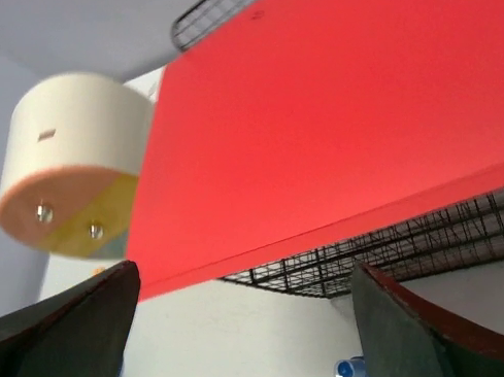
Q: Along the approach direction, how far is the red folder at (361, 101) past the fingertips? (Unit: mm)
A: 103 millimetres
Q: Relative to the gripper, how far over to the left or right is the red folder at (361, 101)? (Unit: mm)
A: Right by 58 millimetres
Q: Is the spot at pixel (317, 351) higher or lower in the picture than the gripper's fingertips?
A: Lower
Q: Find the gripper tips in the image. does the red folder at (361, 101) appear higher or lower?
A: Higher
